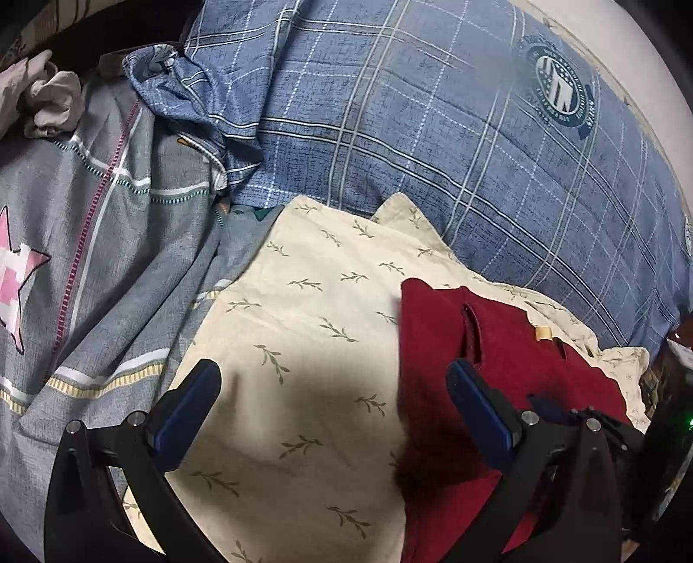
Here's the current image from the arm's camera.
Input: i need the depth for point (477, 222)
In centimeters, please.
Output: 26.9 centimeters
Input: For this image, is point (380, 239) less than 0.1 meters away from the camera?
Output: No
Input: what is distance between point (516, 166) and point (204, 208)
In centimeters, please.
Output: 34.6 centimeters
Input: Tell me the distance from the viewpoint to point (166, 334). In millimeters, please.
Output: 149 millimeters
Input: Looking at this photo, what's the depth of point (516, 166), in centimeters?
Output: 23.8 centimeters
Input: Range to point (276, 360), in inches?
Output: 5.6 inches
